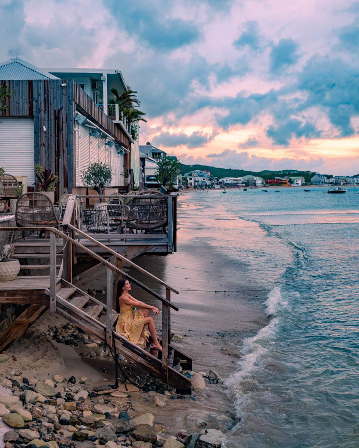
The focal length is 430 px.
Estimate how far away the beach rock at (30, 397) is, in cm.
509.4
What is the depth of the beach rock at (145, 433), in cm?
483.2
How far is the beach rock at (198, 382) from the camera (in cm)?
646.1
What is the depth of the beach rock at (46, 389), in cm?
545.7
